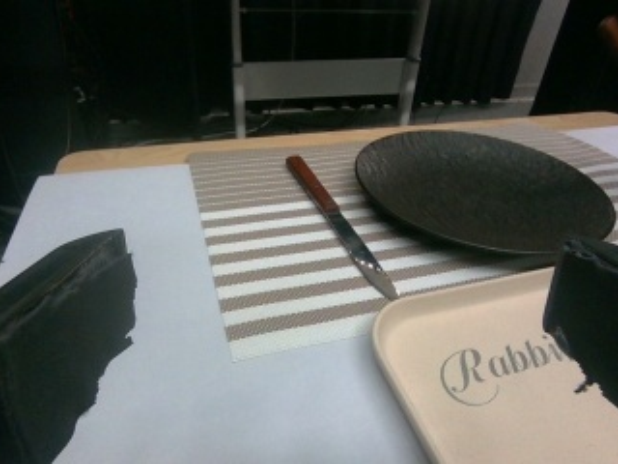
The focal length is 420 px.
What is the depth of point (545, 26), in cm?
241.8
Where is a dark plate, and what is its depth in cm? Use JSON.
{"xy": [468, 186], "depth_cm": 37.8}
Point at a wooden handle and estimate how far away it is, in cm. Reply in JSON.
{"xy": [306, 178], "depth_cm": 37.6}
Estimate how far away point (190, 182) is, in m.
0.382
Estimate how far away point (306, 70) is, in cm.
173.2
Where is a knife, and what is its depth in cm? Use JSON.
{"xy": [364, 258], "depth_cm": 29.7}
